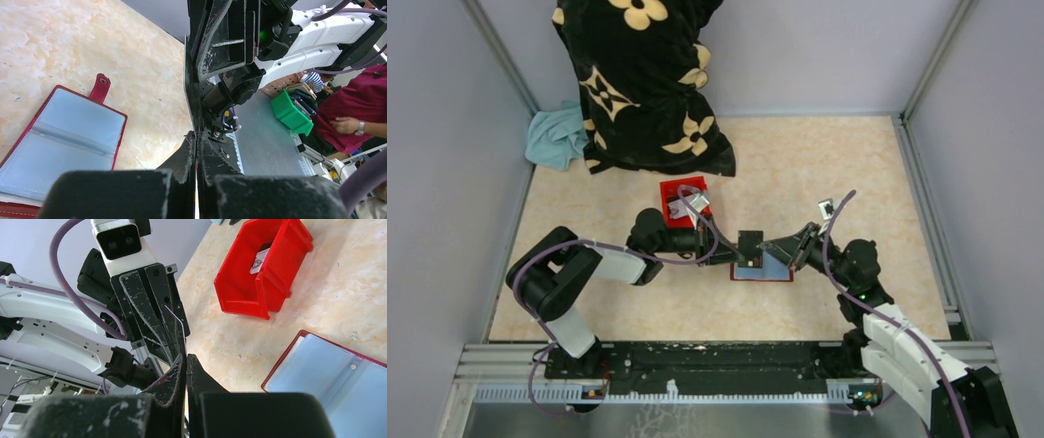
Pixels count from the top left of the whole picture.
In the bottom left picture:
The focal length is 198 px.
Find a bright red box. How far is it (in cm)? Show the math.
Pixel: (242, 287)
Endpoints: (229, 249), (293, 281)
Span in pixels = √((293 − 229)² + (281 − 249)²) = 72 px
Real span ≈ 13.6 cm
Distance from the camera = focal length × real span ÷ span in pixels = 198 × 13.6 ÷ 72 = 37.4 cm
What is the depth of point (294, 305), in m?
0.31
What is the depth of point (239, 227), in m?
0.57
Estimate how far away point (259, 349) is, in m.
0.33
